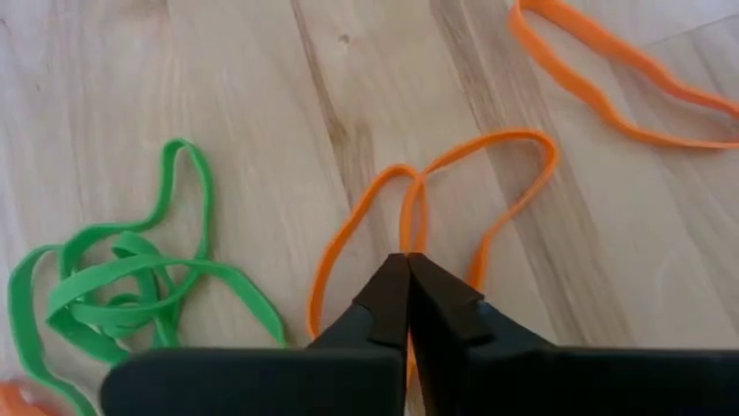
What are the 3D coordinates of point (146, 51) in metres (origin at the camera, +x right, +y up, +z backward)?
(-0.086, 0.061, -0.141)

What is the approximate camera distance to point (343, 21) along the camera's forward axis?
0.437 ft

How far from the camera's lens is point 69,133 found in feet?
0.455

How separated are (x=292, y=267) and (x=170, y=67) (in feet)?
0.294

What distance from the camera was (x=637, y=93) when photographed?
11.6cm

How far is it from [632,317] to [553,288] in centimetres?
2.2

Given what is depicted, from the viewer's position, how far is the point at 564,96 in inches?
4.69

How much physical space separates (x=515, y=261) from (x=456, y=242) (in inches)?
0.72

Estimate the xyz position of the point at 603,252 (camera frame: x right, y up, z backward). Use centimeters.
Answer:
(6.8, -1.2, -10.9)

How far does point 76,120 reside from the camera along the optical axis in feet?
0.457

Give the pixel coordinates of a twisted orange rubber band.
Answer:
[473,146]

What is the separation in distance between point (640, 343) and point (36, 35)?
0.240 meters

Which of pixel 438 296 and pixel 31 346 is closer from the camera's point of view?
pixel 438 296

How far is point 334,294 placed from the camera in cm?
11.6

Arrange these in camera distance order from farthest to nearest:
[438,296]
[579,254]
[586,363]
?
1. [579,254]
2. [438,296]
3. [586,363]

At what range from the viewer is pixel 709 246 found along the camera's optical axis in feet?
0.349

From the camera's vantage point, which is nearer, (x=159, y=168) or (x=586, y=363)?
(x=586, y=363)

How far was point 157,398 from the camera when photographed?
3.6 cm
